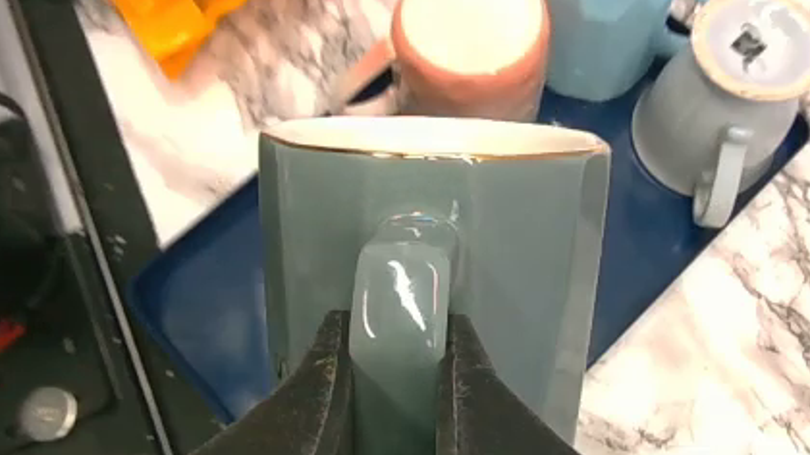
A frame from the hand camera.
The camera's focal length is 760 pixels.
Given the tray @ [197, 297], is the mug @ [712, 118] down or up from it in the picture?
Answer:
Up.
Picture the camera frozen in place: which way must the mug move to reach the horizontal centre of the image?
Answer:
Left.
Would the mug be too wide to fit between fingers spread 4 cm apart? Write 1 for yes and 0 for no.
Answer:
1
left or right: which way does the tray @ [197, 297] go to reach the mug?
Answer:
Right.
